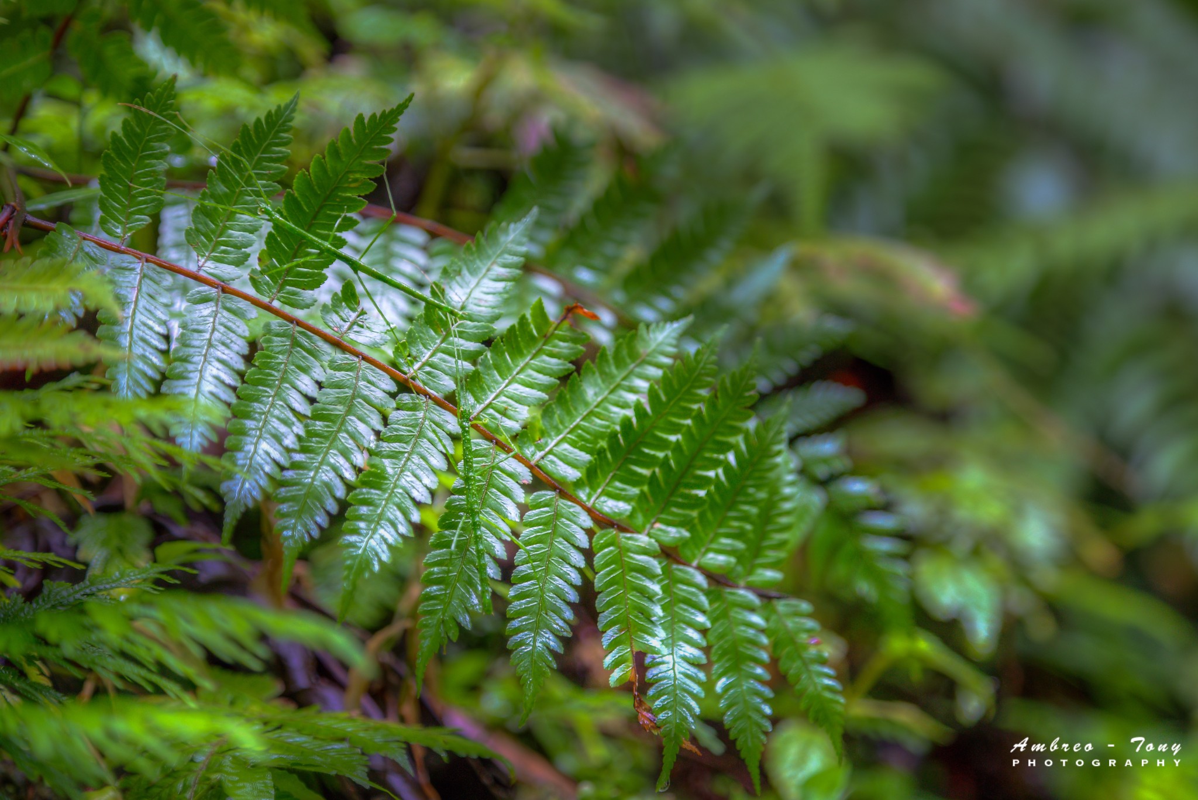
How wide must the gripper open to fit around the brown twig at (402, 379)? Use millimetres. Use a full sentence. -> The true width of the brown twig at (402, 379) is 4 mm.
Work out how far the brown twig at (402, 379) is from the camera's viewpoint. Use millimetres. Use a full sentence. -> The distance from the camera to the brown twig at (402, 379) comes out to 357 mm.
